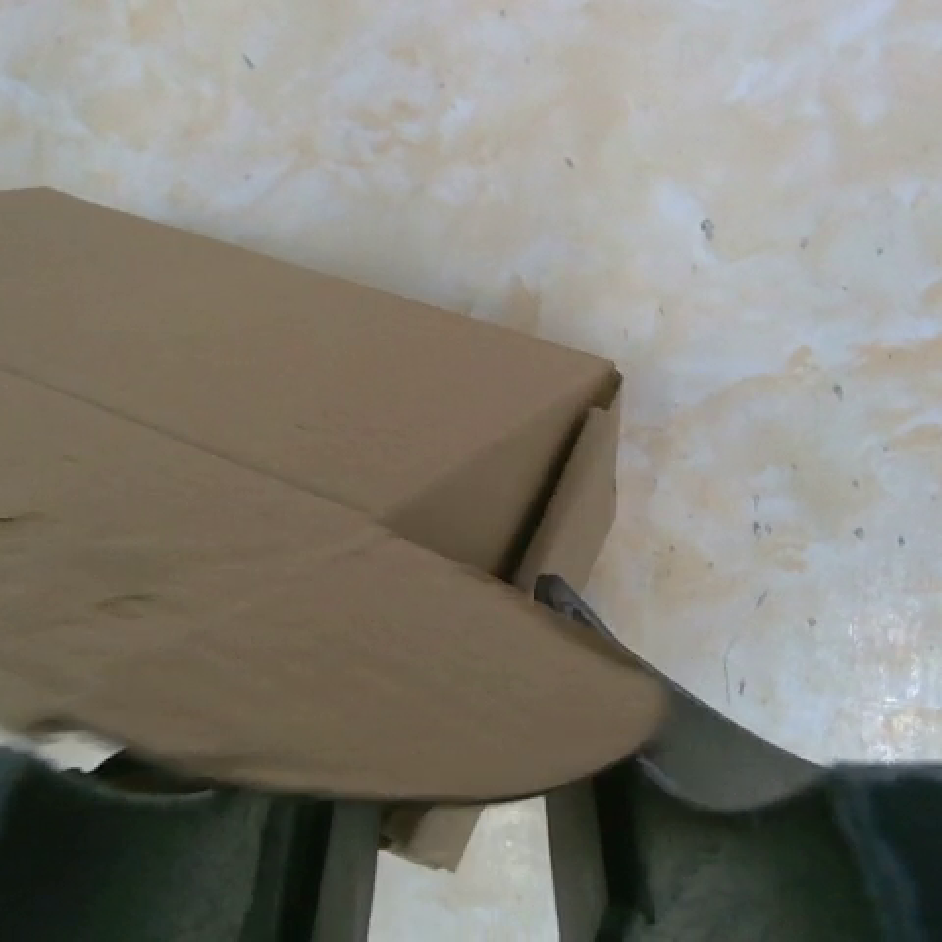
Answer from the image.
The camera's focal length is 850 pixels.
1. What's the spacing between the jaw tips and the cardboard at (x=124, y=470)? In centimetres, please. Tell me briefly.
Estimated at 6.3cm.
